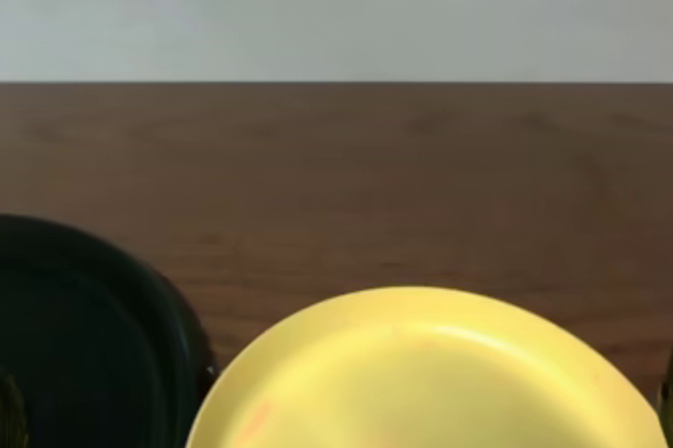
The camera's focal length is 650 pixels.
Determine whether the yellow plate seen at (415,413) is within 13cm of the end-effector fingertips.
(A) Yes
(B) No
B
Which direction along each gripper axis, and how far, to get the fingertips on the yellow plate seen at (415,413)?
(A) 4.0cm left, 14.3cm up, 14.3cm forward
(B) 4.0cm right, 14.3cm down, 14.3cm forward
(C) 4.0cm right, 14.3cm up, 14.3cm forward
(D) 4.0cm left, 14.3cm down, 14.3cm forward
B
